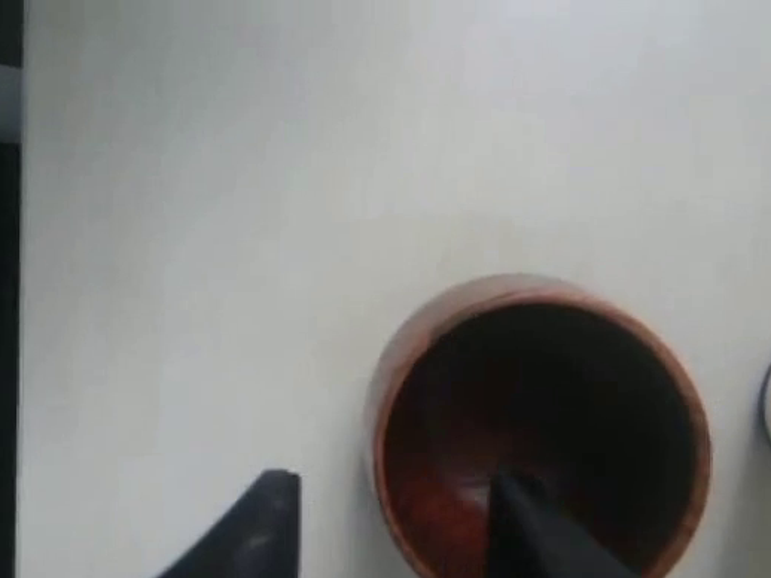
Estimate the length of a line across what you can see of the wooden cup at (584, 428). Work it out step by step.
True size ≈ 6.7 cm
Edges: (368, 471), (702, 405)
Size in pixels = √((702 − 368)² + (471 − 405)²) = 340 px
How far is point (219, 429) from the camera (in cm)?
22.5
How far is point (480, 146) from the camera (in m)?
0.220
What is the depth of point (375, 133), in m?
0.221
